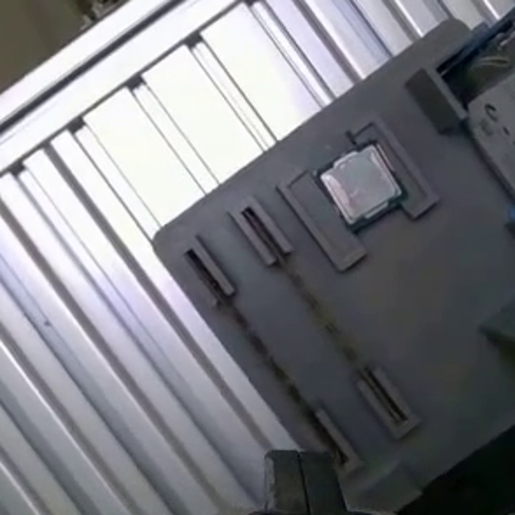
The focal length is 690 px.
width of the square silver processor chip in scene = 3.4cm
